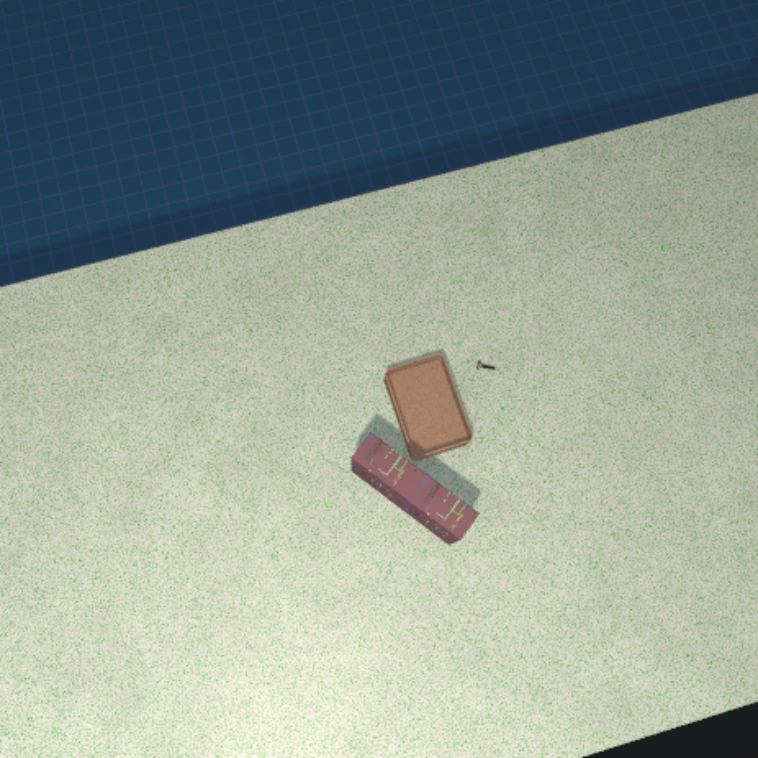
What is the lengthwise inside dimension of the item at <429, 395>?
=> approximately 0.116 m
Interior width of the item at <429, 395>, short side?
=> approximately 0.077 m
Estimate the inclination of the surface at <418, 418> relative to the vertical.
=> approximately 90 deg
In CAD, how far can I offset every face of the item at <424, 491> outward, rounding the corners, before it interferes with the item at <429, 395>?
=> approximately 0.022 m
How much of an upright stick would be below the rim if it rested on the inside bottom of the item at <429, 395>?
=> approximately 0.026 m
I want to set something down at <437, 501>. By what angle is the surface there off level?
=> approximately 0 deg
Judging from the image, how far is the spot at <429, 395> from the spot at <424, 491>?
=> approximately 0.179 m
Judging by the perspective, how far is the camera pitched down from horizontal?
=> approximately 76 deg
